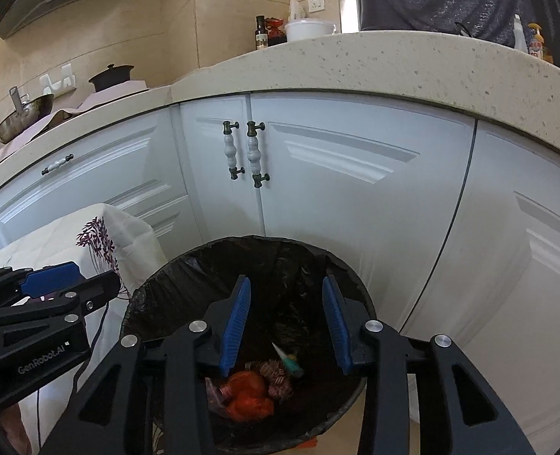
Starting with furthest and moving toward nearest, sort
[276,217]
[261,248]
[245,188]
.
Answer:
[245,188]
[276,217]
[261,248]

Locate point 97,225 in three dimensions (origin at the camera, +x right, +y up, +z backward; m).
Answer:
(-0.268, 0.002, -0.269)

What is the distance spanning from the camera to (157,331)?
239 mm

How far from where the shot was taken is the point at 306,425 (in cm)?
14.0

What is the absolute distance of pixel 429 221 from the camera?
0.214 m

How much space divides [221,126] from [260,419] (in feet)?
1.712

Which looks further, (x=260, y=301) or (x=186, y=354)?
(x=260, y=301)

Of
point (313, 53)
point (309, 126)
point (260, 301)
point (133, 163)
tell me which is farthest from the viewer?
point (133, 163)

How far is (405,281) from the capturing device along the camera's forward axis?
26.9 centimetres

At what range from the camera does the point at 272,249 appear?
320 mm

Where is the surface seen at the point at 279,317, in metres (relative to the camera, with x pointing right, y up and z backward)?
(-0.001, -0.142, -0.354)

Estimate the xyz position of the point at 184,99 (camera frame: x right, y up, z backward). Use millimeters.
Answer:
(-253, 333, -514)

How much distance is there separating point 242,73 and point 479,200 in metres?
0.344

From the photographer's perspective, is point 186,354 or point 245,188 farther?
point 245,188

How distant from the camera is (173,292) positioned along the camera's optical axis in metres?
0.277

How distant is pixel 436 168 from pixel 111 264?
436 mm

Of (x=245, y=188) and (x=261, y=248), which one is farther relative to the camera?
(x=245, y=188)

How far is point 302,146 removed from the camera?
315 mm

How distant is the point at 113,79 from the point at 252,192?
763mm

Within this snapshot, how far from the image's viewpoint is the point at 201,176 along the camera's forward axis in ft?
2.230

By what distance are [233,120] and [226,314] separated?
407 mm

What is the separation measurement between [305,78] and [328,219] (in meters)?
0.197

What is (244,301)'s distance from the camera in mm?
103
